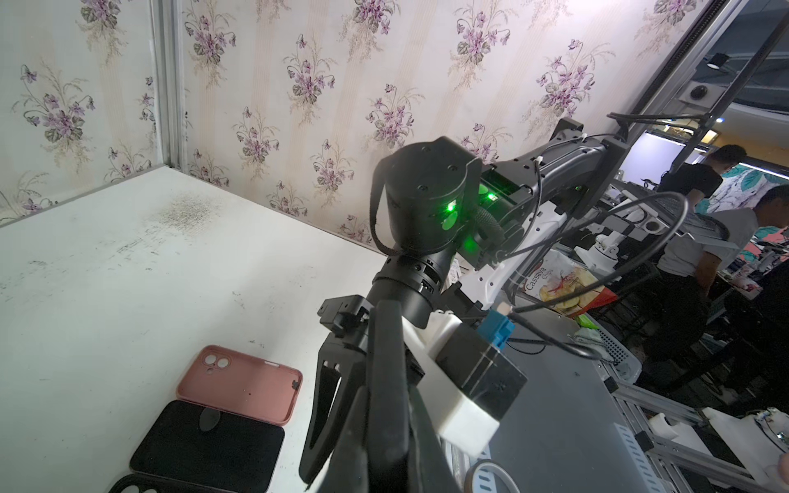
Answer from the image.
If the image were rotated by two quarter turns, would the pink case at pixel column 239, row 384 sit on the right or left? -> right
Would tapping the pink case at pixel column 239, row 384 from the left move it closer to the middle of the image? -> yes
